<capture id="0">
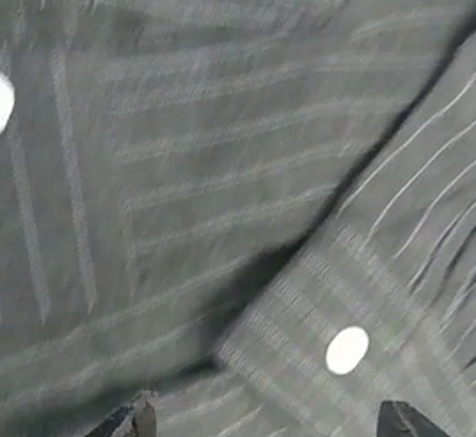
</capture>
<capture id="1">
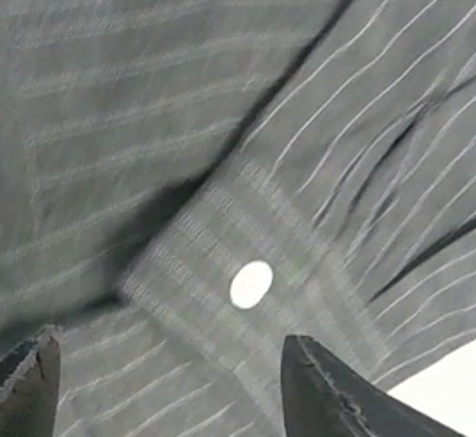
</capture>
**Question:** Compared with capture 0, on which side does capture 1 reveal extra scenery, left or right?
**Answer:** right

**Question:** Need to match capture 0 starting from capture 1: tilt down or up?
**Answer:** up

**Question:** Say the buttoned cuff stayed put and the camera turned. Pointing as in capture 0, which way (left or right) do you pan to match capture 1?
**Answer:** right

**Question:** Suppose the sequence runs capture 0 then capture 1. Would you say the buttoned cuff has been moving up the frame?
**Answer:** yes

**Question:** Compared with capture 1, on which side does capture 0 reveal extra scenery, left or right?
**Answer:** left

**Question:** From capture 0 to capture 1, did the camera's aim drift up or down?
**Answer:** down

